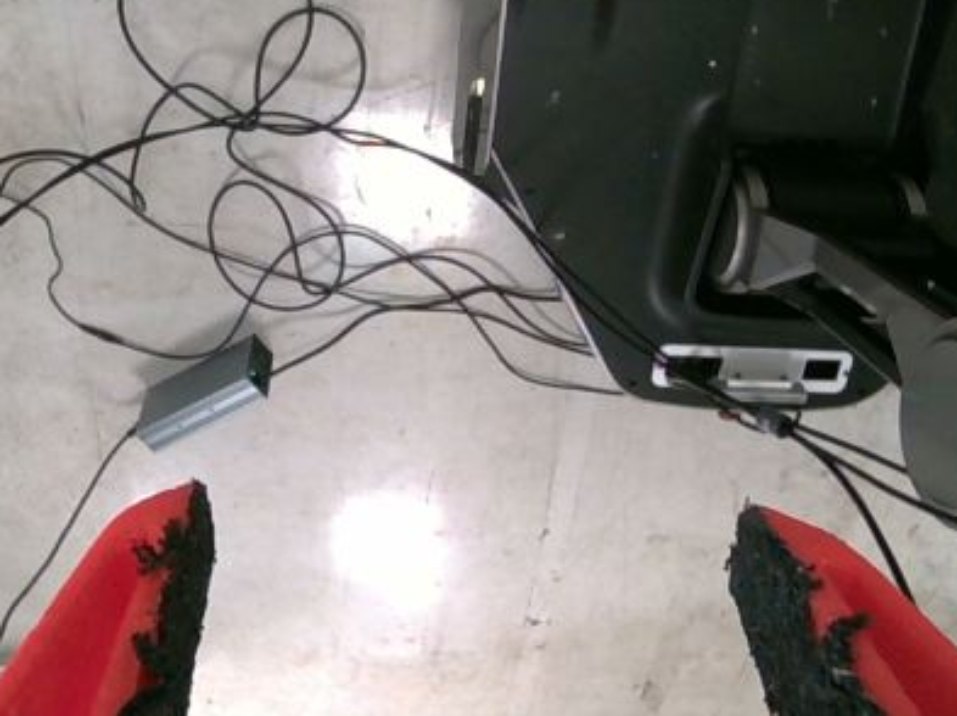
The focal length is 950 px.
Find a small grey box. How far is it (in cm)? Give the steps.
Pixel: (232, 378)
Opposite edges: (138, 425), (271, 359)
Size in the image = √((271 − 138)² + (425 − 359)²) = 148 px
Physical size ≈ 21.7 cm
Depth = focal length × physical size ÷ size in the image = 950 × 21.7 ÷ 148 = 139.3 cm
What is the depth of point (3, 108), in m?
1.166
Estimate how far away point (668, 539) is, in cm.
166.2
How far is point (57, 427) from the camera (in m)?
1.493
